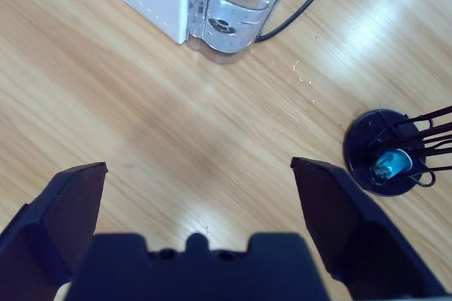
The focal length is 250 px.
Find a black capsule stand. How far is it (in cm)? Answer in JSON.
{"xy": [382, 131], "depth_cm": 30.5}
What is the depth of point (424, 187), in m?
0.315
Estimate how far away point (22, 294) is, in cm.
6.7
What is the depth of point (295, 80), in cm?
31.1
